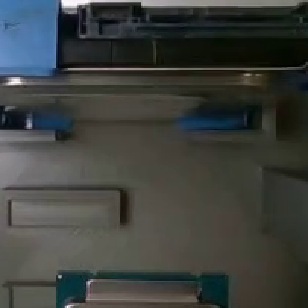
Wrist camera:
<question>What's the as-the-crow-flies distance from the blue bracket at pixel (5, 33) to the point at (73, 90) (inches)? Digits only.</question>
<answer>1.3</answer>
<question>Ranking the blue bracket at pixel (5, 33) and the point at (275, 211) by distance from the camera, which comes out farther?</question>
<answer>point at (275, 211)</answer>
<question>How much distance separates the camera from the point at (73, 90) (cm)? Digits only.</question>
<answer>16.4</answer>
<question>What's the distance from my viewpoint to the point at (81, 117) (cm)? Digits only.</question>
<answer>28.0</answer>
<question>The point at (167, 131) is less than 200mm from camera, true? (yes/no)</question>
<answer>No.</answer>
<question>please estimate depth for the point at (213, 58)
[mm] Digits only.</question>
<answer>145</answer>
